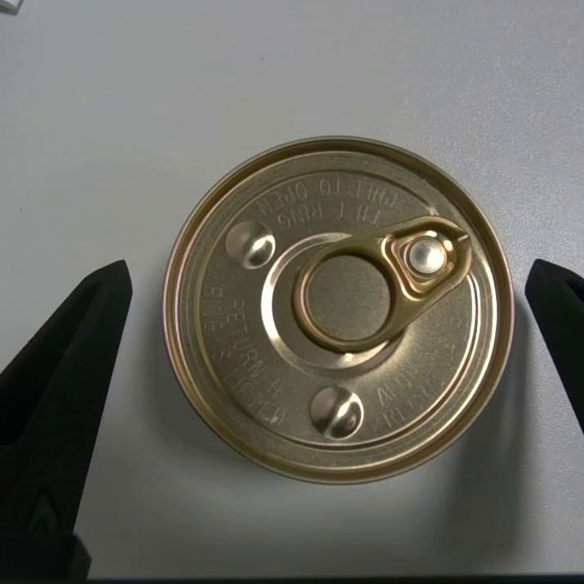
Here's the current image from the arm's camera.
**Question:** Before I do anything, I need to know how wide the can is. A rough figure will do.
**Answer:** approximately 7 cm

